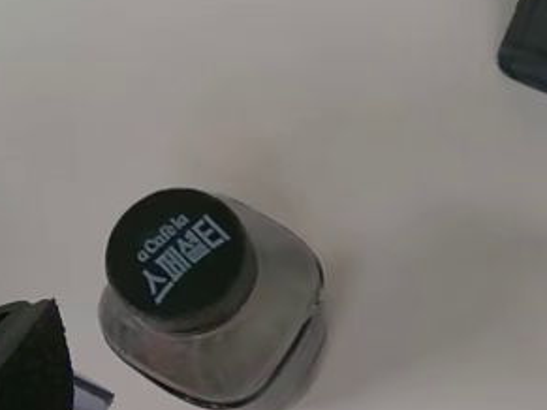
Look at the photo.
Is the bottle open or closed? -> Closed
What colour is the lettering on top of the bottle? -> White or pale grey
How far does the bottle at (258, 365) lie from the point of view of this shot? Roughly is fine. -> Approx. 23cm.
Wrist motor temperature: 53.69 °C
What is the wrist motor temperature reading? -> 53.69 °C
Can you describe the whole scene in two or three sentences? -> A clear bottle with a dark cap stands on a plain, pale surface, seen from above. The cap has light lettering in Korean and the words "aCafela" on it. Parts of dark objects show at the left edge and in the top right corner.
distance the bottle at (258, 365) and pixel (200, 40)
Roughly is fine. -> Approx. 24cm.
